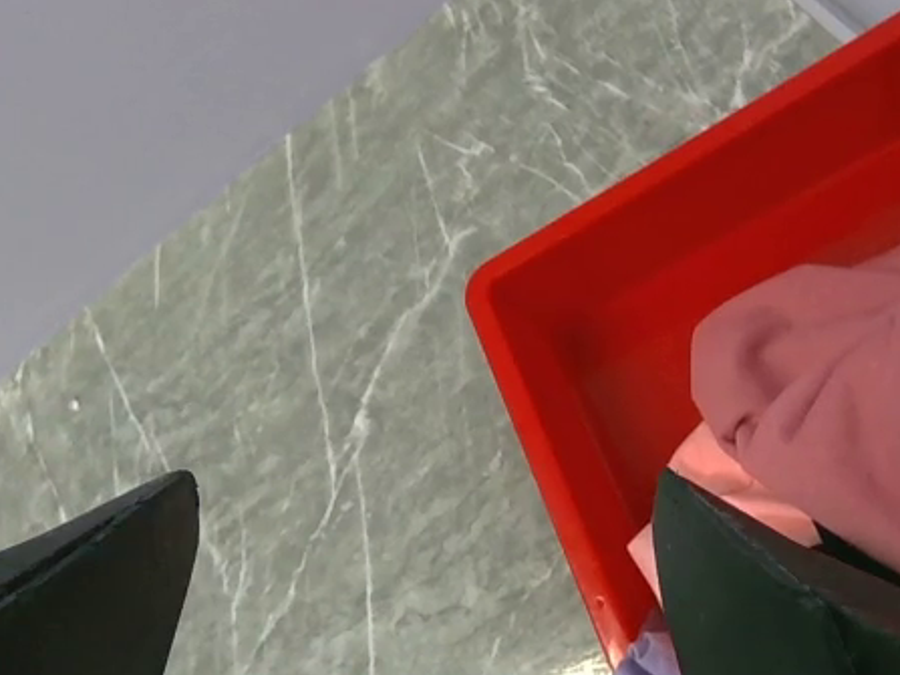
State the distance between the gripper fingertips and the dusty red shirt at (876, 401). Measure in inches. roughly 7.1 in
